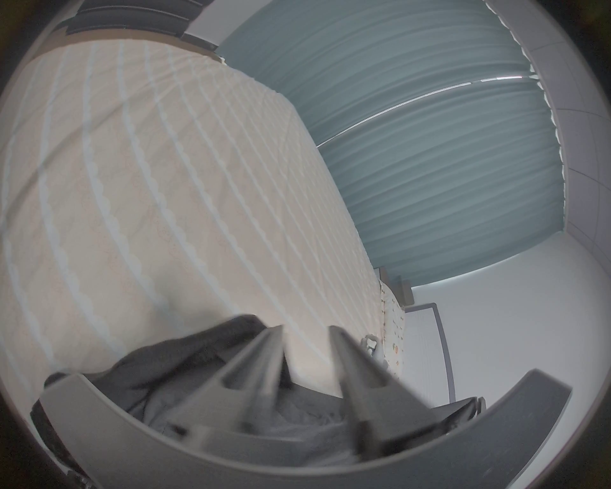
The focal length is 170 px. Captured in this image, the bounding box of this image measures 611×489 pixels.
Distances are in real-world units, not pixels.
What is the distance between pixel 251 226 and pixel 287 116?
2.467 feet

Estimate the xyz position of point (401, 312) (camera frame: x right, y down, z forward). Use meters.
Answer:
(0.868, 0.615, 1.287)

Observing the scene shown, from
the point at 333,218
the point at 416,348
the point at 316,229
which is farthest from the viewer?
the point at 416,348

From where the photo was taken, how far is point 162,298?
0.16 m

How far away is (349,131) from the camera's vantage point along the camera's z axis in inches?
44.81

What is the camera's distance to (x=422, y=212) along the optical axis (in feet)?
4.08

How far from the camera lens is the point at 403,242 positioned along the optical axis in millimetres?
1433

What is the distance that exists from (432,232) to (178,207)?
5.707 ft

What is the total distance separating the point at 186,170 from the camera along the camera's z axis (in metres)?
0.23

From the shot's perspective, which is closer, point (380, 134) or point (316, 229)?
point (316, 229)

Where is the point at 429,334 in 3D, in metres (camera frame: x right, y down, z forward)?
(1.013, 0.736, 1.038)

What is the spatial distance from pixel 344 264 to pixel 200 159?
658mm

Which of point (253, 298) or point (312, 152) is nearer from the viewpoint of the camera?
point (253, 298)

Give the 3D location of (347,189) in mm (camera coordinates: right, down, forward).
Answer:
(371, -479, 1383)

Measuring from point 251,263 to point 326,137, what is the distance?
1.33m

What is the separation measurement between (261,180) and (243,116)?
0.24m

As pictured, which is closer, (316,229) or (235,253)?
(235,253)

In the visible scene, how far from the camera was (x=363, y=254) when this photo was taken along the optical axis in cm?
113.2

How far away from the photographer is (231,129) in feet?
1.15

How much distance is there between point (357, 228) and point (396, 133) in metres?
0.89

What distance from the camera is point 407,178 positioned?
116.3cm

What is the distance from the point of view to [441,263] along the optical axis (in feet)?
4.53

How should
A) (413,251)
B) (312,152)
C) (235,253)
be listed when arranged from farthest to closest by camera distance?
(413,251), (312,152), (235,253)
